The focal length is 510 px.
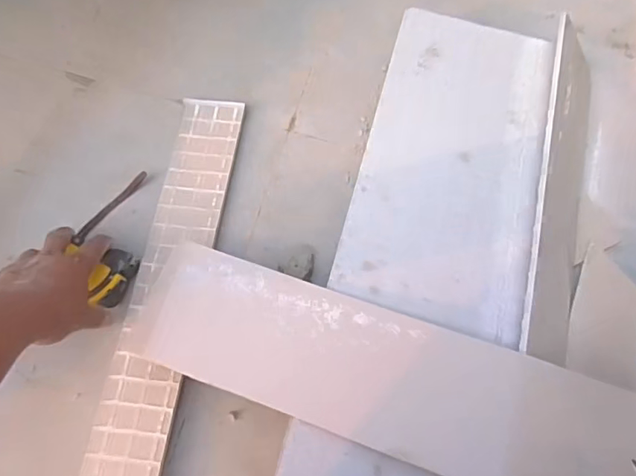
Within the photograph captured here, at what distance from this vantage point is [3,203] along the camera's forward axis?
622 millimetres

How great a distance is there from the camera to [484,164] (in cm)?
55.2

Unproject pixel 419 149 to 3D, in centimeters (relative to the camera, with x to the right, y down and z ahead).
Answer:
(11.1, -9.7, 56.2)

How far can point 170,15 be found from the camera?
0.74 metres

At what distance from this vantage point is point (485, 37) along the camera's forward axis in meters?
0.62

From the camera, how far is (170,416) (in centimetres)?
49.2

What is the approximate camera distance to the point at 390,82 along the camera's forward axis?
59.2cm

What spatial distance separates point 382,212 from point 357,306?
0.11 m

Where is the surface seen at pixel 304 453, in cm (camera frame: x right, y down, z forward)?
(-1.2, 18.5, 43.7)

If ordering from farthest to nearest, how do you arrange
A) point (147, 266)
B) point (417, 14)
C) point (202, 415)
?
1. point (417, 14)
2. point (147, 266)
3. point (202, 415)

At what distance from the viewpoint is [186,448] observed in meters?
0.50

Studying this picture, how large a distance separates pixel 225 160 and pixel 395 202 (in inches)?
8.40

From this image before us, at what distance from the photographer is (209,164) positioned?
611mm

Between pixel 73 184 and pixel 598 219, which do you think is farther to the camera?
pixel 73 184

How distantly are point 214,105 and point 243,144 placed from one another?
0.204ft

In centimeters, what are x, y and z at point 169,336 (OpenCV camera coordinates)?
(-13.6, 9.1, 47.4)

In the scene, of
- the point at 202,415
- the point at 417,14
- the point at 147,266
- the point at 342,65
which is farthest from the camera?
the point at 342,65

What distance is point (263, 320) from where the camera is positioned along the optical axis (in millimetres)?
482

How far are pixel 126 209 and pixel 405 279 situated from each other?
0.33 metres

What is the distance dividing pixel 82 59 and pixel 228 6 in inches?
8.43

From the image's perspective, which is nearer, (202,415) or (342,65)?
(202,415)

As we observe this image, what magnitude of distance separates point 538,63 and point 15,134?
2.089 ft
